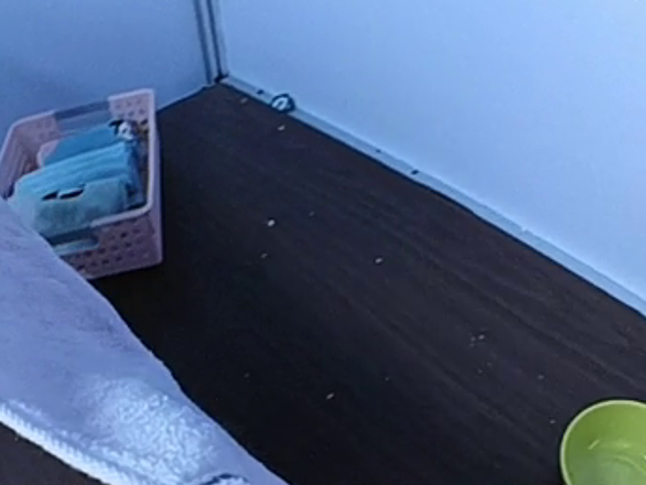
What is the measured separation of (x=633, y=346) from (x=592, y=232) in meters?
0.139

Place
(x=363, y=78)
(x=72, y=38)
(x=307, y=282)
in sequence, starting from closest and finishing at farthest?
(x=307, y=282) < (x=363, y=78) < (x=72, y=38)

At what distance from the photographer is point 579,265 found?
65.2 cm

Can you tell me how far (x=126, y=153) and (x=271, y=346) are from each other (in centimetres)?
32.4

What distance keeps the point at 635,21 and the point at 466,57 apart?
0.207m

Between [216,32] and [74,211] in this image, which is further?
[216,32]

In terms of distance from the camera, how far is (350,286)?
640 millimetres

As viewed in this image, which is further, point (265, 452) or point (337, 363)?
point (337, 363)

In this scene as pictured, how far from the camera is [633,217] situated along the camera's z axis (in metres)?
0.588

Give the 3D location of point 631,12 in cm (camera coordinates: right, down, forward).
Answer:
(26.7, -21.1, 49.6)

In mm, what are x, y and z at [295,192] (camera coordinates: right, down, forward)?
(-33, -60, 771)

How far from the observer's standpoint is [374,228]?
70.9cm

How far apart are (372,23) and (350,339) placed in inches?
15.64

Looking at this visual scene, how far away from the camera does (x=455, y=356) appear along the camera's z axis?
0.565 m

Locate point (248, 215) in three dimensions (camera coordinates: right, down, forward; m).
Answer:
(-0.086, -0.032, 0.741)

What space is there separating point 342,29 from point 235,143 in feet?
0.694

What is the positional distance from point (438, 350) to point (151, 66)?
0.696 meters

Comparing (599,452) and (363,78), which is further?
(363,78)

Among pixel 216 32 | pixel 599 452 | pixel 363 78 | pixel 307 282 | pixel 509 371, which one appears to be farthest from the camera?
pixel 216 32

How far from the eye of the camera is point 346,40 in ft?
2.647

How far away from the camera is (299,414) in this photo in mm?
528

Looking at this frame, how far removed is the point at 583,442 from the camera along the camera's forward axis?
0.450 meters

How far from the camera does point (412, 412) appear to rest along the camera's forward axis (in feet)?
1.710
